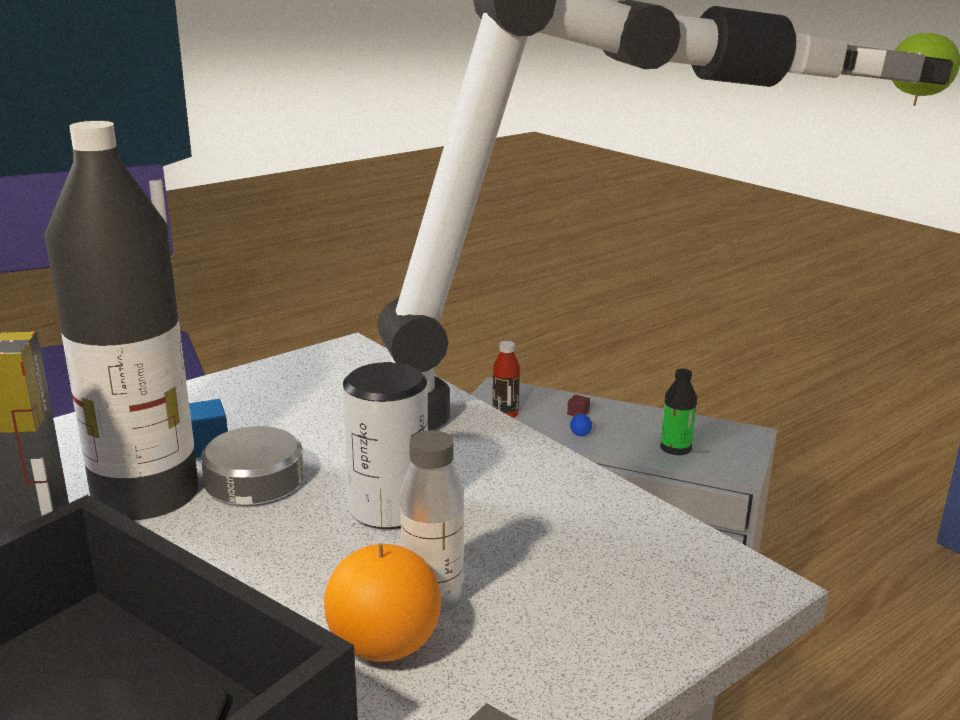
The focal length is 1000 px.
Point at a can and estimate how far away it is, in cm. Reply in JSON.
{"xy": [381, 437], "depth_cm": 76.6}
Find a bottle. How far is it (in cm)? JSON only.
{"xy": [121, 333], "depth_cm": 74.8}
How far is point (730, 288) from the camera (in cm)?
399.7
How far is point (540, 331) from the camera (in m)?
3.56
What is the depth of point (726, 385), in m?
3.17
